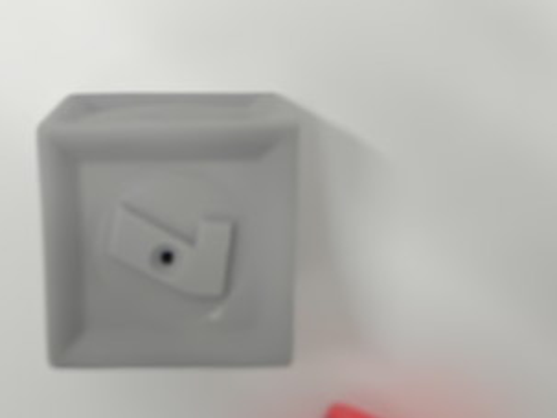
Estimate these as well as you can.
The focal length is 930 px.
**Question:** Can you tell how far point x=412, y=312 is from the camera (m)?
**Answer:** About 0.26 m.

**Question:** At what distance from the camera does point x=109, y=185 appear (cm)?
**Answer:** Roughly 19 cm.

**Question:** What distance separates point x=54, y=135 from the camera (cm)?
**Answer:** It's about 19 cm away.

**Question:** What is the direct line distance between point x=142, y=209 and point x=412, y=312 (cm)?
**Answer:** About 10 cm apart.

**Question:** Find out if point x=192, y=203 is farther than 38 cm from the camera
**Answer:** no

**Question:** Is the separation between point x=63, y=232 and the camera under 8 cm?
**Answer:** no

